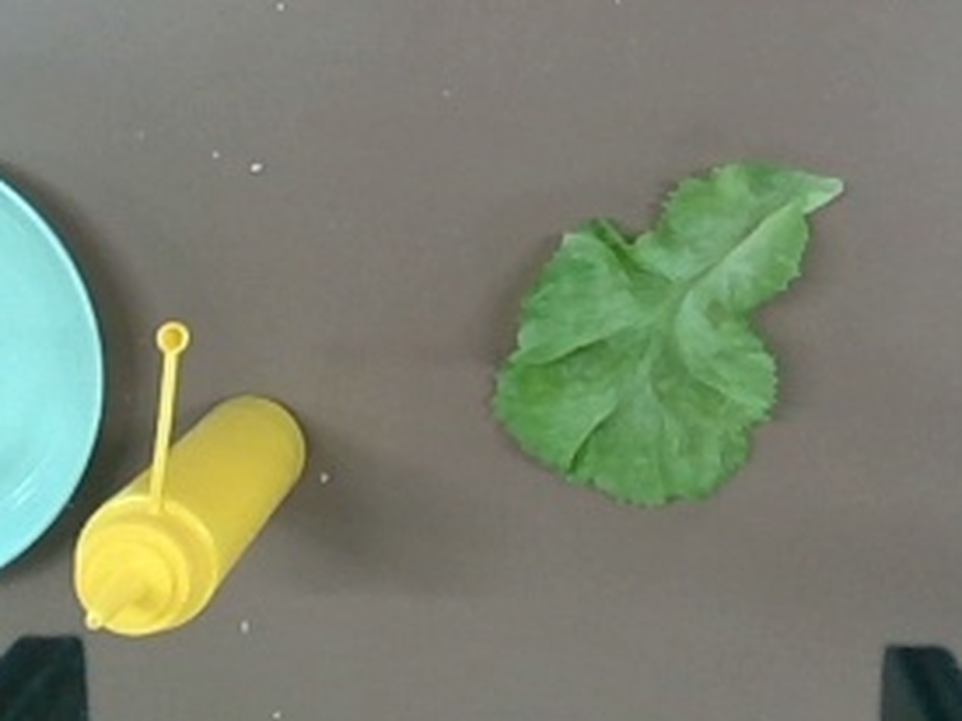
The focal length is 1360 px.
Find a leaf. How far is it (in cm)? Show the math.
Pixel: (655, 334)
Edge pixels: (602, 491), (708, 172)
Apparent size = sqrt((708 - 602)^2 + (491 - 172)^2) = 336 px
True size: about 14.4 cm
Depth = focal length * true size / apparent size = 1360 * 14.4 / 336 = 58.3 cm
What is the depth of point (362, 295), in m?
0.580
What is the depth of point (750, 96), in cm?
57.2
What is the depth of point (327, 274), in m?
0.579
